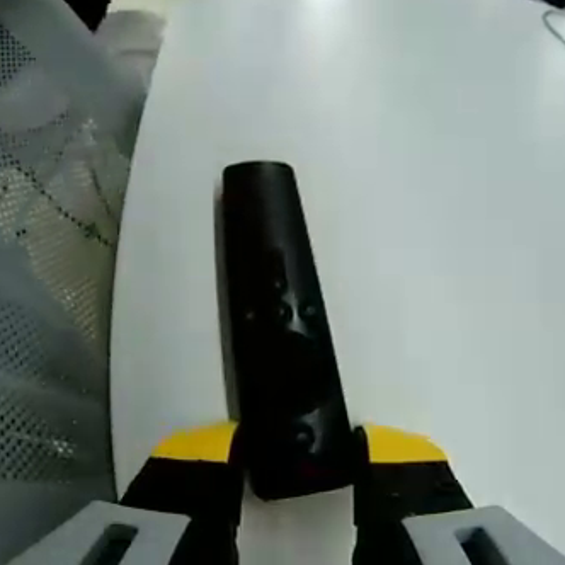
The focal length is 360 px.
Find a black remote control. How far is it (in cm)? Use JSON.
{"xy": [296, 434], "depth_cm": 10.7}
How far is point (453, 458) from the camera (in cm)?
11.5
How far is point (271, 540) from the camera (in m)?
0.099
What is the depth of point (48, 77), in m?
0.169
